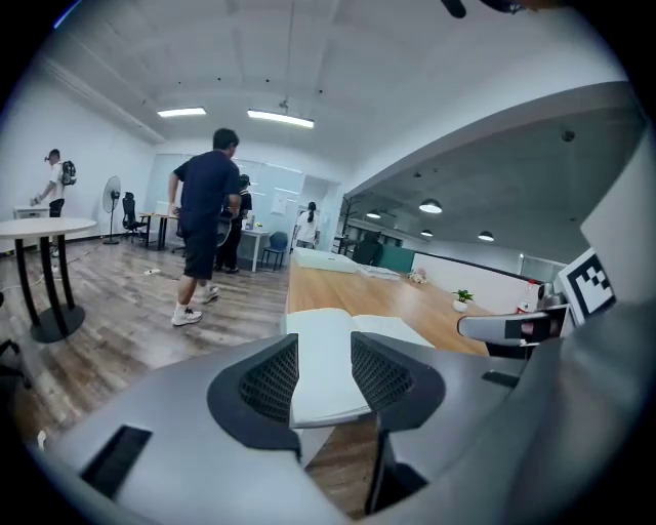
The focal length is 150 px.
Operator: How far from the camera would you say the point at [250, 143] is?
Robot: 3.08 metres
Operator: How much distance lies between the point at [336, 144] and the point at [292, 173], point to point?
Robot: 1.36 metres
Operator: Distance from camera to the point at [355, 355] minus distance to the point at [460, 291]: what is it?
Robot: -0.43 metres
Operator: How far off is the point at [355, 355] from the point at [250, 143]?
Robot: 4.61 metres
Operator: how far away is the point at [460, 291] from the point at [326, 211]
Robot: 3.93 metres
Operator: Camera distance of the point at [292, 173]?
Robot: 3.57 metres
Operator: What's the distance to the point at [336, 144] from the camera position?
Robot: 3.41 metres
